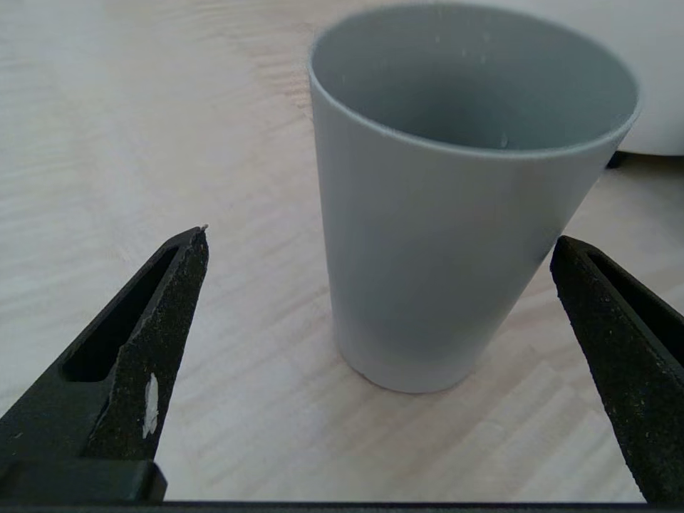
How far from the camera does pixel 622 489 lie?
0.528ft

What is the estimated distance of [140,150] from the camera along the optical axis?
0.294m

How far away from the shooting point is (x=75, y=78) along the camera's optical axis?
359 mm

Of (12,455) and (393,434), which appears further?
(393,434)

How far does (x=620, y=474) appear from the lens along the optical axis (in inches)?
6.47

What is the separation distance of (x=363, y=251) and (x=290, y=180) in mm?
160

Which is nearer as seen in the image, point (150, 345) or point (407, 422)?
point (150, 345)

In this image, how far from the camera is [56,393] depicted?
0.251 ft

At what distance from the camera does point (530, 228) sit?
10.9cm

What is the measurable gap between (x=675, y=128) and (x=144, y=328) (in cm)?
28.4

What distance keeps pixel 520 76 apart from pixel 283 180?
0.162m

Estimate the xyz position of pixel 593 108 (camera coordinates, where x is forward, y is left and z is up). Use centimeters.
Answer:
(12.6, -6.8, 4.0)

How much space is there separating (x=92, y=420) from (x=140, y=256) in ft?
0.567

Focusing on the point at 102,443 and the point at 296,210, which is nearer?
the point at 102,443

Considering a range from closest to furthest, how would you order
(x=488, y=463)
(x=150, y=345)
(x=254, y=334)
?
1. (x=150, y=345)
2. (x=488, y=463)
3. (x=254, y=334)

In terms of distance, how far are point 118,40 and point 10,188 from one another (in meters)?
0.215

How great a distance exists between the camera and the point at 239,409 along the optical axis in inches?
7.01

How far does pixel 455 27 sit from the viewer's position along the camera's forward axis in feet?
0.451

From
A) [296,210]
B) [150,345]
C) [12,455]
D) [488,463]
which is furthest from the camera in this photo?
[296,210]

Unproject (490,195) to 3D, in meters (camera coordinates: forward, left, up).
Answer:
(0.097, -0.031, 0.013)

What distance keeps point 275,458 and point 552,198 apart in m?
0.128

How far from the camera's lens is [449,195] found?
0.098m

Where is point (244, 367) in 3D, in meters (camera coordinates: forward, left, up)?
(0.191, 0.041, -0.046)
